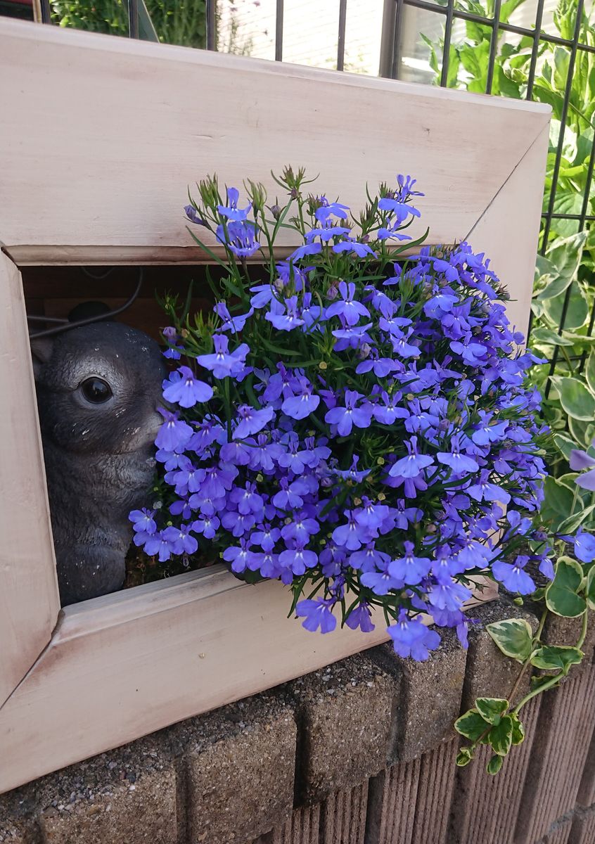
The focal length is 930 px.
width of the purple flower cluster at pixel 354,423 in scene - 21.2 cm
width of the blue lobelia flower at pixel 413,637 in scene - 1.6 cm
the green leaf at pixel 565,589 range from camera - 62.2 cm
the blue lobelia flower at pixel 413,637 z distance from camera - 37.8 cm
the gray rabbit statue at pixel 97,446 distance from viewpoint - 44.0 cm
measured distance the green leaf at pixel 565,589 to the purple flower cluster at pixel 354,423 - 28.7 cm
